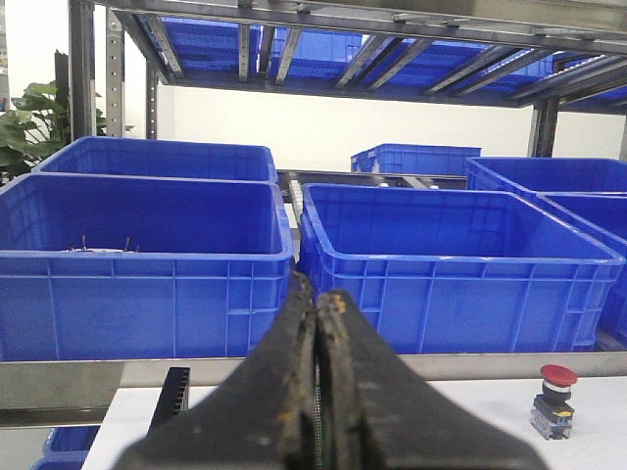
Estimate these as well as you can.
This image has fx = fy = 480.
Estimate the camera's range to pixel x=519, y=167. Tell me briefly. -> Pixel x=519, y=167 has a depth from the camera of 128.8 centimeters.
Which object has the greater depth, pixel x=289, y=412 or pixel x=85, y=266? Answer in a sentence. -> Of pixel x=289, y=412 and pixel x=85, y=266, the one sitting further away is pixel x=85, y=266.
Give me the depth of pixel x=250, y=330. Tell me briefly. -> Pixel x=250, y=330 lies at roughly 62.2 centimeters from the camera.
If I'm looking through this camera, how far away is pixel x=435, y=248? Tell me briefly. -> Pixel x=435, y=248 is at a depth of 96.0 centimeters.
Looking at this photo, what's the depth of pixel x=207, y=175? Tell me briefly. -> The photo places pixel x=207, y=175 at a depth of 115.4 centimeters.
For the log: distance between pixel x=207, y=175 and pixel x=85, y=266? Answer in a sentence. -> The segment joining pixel x=207, y=175 and pixel x=85, y=266 has a length of 61.6 centimeters.
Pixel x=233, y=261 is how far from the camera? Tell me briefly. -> The distance from the camera to pixel x=233, y=261 is 58.0 centimeters.
